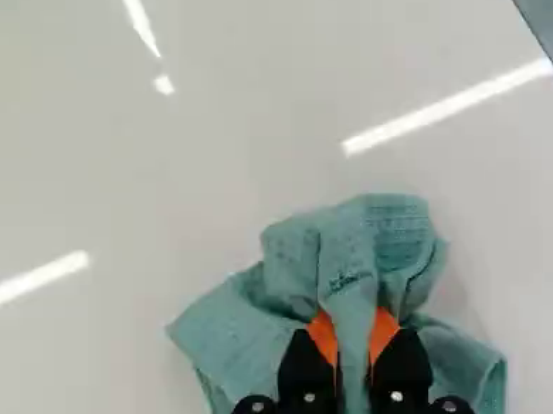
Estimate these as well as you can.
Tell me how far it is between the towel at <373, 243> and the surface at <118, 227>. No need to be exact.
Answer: about 0.17 m
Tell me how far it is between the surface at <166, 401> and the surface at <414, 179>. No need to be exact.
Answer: about 0.21 m
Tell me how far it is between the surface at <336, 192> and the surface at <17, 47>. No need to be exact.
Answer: about 0.25 m
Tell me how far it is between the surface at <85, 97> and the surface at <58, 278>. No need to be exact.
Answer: about 0.12 m
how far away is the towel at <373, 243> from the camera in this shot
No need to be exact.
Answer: about 0.15 m
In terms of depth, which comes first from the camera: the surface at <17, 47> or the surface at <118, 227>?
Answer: the surface at <118, 227>
